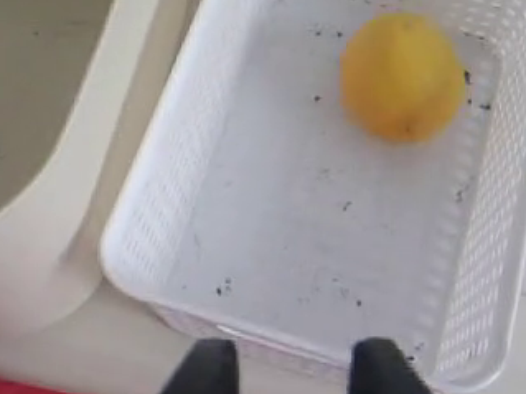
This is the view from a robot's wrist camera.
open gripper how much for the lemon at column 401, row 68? About 5.4 cm, judging by the image.
